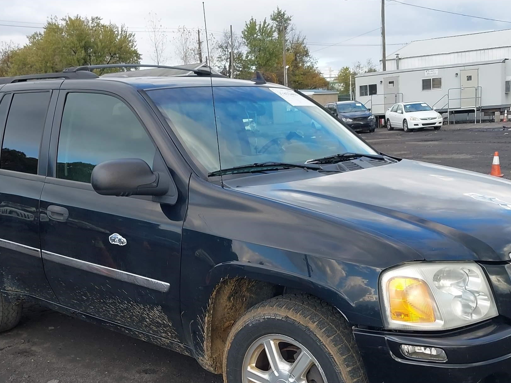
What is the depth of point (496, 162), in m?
9.297
